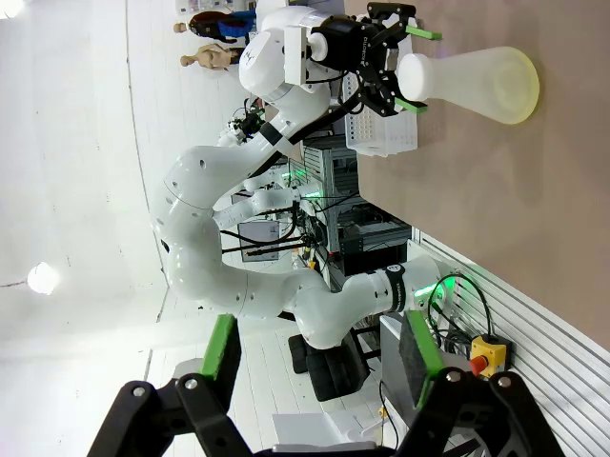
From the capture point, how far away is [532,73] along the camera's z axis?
0.324 m

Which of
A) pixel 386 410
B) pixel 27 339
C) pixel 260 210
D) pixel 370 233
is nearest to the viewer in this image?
pixel 386 410

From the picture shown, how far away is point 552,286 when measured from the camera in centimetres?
36.5

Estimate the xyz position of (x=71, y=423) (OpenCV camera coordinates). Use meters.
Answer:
(-2.136, 1.712, 2.253)

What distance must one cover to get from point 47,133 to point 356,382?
15.222 ft

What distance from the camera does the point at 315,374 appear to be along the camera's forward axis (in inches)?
100.47

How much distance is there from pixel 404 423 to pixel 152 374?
2.820 meters

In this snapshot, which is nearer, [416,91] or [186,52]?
[416,91]

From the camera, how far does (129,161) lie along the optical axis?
402.3 cm

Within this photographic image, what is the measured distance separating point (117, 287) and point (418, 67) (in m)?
4.928

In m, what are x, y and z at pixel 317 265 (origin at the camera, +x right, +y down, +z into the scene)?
(0.062, 0.187, 2.063)

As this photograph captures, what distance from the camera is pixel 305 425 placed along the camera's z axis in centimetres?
124.1

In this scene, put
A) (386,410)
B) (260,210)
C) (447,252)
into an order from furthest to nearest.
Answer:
1. (260,210)
2. (386,410)
3. (447,252)

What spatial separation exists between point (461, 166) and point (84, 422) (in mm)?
3389

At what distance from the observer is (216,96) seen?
4254 millimetres

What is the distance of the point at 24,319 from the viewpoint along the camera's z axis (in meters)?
3.536

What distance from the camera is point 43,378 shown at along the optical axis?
8.794 feet

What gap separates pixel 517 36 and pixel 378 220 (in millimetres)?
2072

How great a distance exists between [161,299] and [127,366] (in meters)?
1.298

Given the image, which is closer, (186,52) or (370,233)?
(370,233)

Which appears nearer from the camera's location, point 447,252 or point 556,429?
point 556,429

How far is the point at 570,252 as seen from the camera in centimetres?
33.1

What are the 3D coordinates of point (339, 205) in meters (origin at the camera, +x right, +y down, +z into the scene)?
(0.179, -0.159, 1.901)
